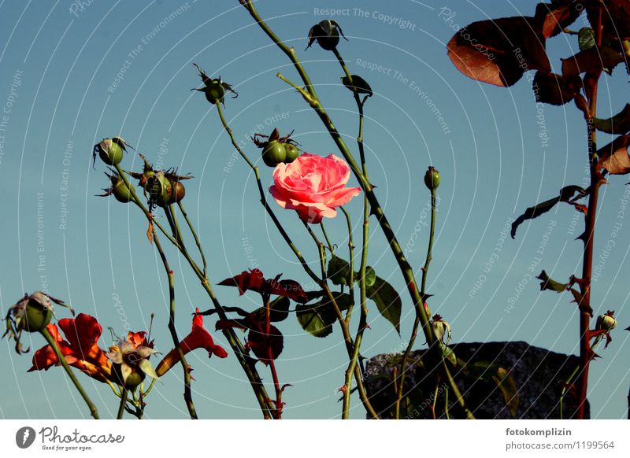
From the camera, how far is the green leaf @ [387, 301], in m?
0.951m
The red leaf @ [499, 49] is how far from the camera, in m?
0.927m
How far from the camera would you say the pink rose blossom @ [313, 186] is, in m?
0.889m
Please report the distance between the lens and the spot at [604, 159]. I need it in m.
0.916m
